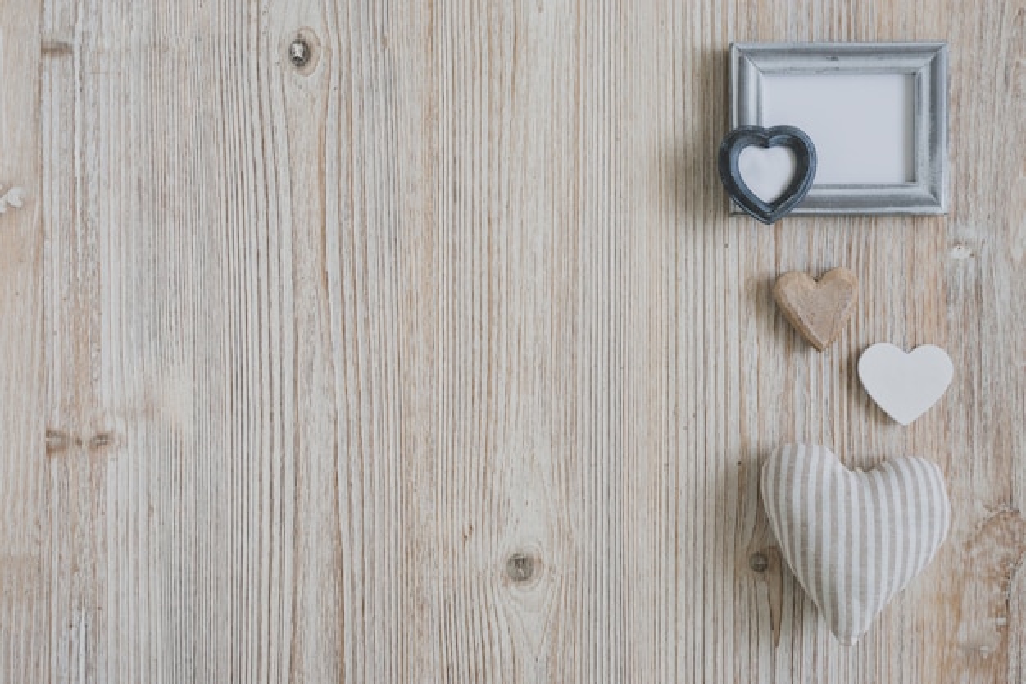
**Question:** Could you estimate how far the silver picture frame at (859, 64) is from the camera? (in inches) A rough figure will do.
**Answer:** 28

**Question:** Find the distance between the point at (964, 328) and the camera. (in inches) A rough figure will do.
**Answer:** 28

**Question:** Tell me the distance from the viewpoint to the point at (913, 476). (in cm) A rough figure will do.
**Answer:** 70

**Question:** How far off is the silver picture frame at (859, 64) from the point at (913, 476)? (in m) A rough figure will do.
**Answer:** 0.21

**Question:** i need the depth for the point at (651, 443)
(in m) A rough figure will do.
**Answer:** 0.73

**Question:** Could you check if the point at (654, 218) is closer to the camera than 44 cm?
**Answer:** No.

